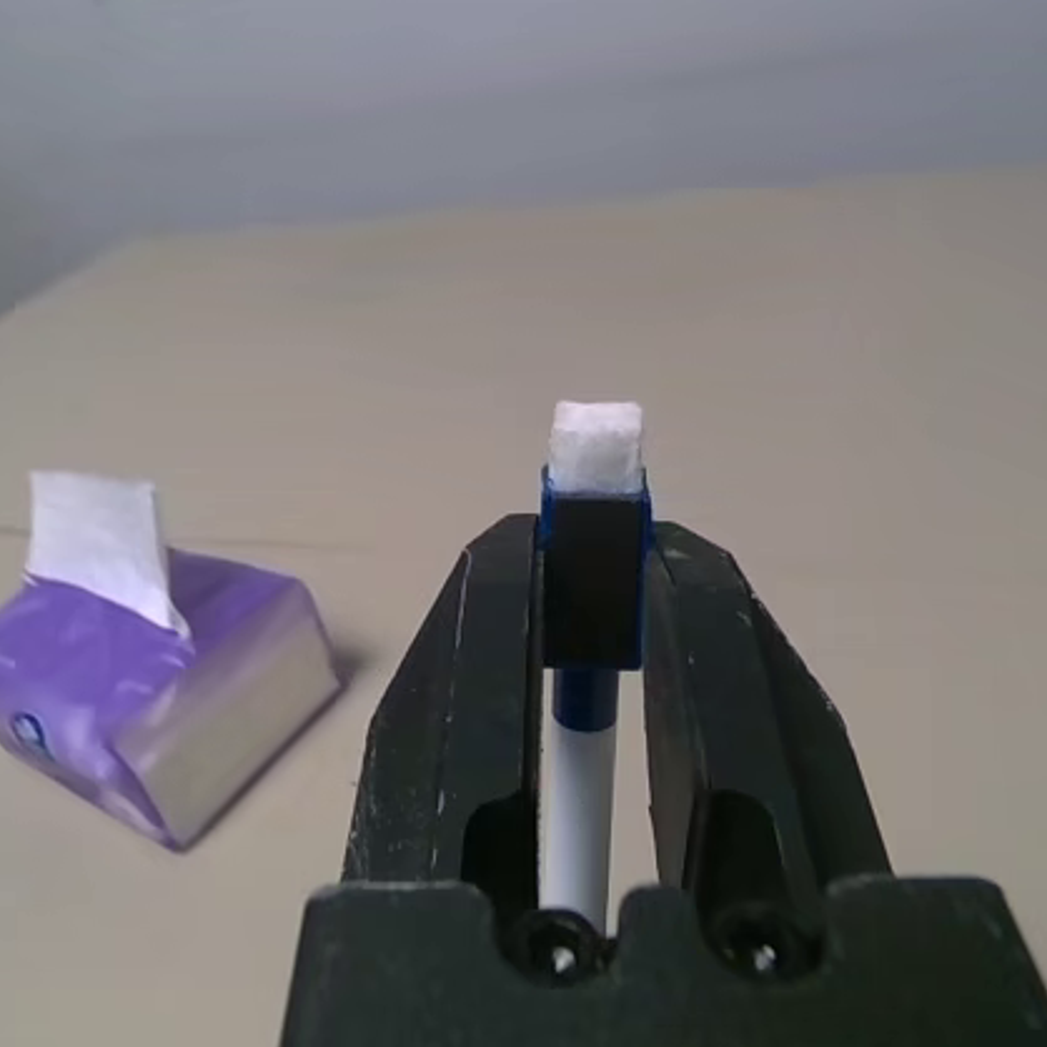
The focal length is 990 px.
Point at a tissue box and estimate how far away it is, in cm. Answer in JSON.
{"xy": [154, 720], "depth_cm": 35.3}
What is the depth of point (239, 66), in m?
1.531
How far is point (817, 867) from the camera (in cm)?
7.1
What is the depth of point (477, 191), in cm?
151.3
